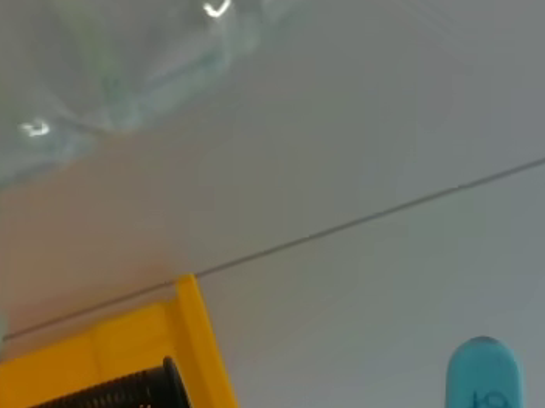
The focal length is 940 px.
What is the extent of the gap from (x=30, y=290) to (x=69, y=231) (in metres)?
0.05

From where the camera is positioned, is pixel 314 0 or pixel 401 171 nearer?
pixel 314 0

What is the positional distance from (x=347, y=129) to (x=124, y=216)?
126mm

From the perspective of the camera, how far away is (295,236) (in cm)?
55.0

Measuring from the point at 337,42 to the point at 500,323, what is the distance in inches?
11.69

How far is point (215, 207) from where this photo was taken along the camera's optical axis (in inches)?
20.24

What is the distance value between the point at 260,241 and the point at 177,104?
11.4 cm

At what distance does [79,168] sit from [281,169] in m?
0.11

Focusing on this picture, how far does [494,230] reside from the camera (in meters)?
0.60

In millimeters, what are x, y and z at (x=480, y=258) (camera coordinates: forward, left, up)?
(616, -135, -35)

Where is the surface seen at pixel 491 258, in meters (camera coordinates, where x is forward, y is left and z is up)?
(0.619, -0.143, -0.036)

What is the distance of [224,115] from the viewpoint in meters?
0.47

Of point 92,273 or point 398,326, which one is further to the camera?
point 398,326

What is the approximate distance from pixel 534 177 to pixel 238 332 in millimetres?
205

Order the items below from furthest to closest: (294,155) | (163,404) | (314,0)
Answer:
1. (294,155)
2. (314,0)
3. (163,404)

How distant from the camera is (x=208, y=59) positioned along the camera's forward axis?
44.9 centimetres

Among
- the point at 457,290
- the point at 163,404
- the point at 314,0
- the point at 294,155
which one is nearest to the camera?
the point at 163,404

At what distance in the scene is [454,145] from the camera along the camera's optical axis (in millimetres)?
537

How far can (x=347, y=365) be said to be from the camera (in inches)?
25.76

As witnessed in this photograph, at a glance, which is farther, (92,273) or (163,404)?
(92,273)

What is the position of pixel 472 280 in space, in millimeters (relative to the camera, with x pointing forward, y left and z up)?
(630, -133, -51)

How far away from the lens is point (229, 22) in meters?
0.44

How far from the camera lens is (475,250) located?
60.9cm
